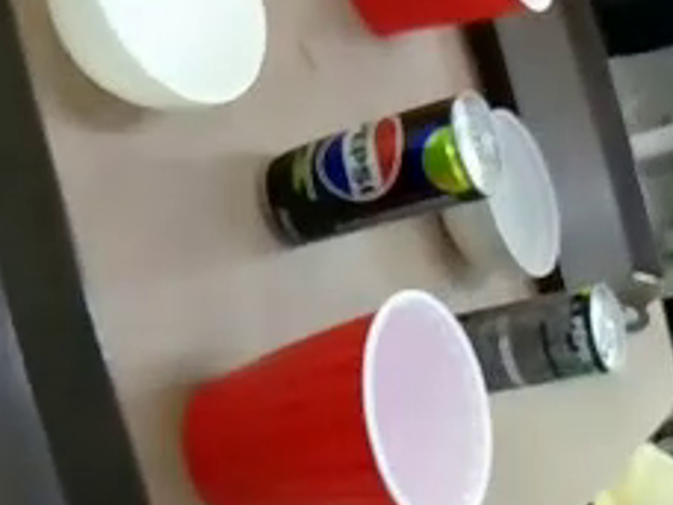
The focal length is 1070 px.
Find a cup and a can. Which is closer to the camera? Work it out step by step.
Cup: pixel (355, 423), depth ≈ 38.9 cm
Can: pixel (429, 157), depth ≈ 47.5 cm
Depths: 38.9 < 47.5
Answer: cup
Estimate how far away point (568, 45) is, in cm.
101.0
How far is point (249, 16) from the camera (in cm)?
47.0
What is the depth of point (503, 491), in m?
0.70
